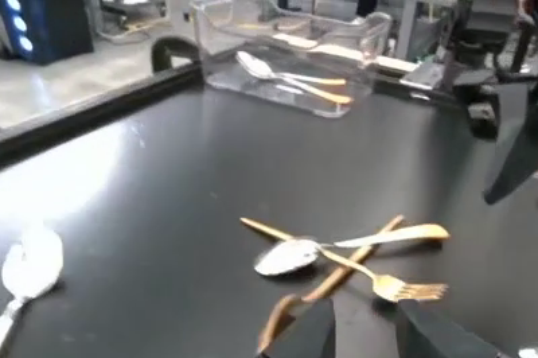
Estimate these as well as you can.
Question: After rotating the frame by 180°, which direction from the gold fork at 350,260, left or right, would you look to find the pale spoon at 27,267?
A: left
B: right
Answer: B

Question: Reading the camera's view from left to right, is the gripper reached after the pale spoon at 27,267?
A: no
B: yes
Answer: B

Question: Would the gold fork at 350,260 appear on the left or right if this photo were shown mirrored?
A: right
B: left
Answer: B

